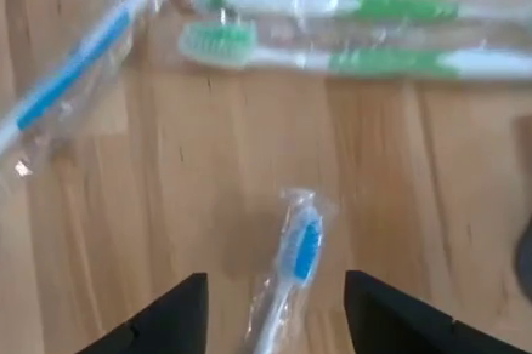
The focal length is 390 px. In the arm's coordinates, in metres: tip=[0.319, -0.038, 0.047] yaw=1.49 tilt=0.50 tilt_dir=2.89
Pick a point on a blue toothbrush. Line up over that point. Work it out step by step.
Blue toothbrush: at (284, 295)
Where the gripper would land: (259, 278)
Offset right in the picture ≈ 0.011 m
Offset up in the picture ≈ -0.006 m
Picture right, in the arm's axes = (cos(yaw), sin(yaw)) = (cos(1.49), sin(1.49)) = (0.081, 0.997)
Picture up, in the arm's axes = (-sin(yaw), cos(yaw)) = (-0.997, 0.081)
Move = offset right * picture right + offset up * picture up = 0.011 * (0.081, 0.997) + (-0.006) * (-0.997, 0.081) = (0.007, 0.010) m
New position = tip + move = (0.319, -0.038) + (0.007, 0.010) = (0.326, -0.028) m
Distance to move = sqrt(0.007^2 + 0.010^2) = 0.012 m
Lined up before moving (within 0.02 m)? 0.012 < 0.02, so yes
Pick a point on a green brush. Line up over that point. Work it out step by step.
Green brush: at (372, 58)
Where the gripper would land: (259, 278)
Offset right in the picture ≈ 0.050 m
Offset up in the picture ≈ 0.097 m
Picture right, in the arm's axes = (cos(yaw), sin(yaw)) = (cos(1.49), sin(1.49)) = (0.081, 0.997)
Picture up, in the arm's axes = (-sin(yaw), cos(yaw)) = (-0.997, 0.081)
Move = offset right * picture right + offset up * picture up = 0.050 * (0.081, 0.997) + 0.097 * (-0.997, 0.081) = (-0.093, 0.058) m
New position = tip + move = (0.319, -0.038) + (-0.093, 0.058) = (0.226, 0.020) m
Distance to move = sqrt((-0.093)^2 + 0.058^2) = 0.110 m
Lined up before moving (within 0.02 m)? 0.110 >= 0.02, so no
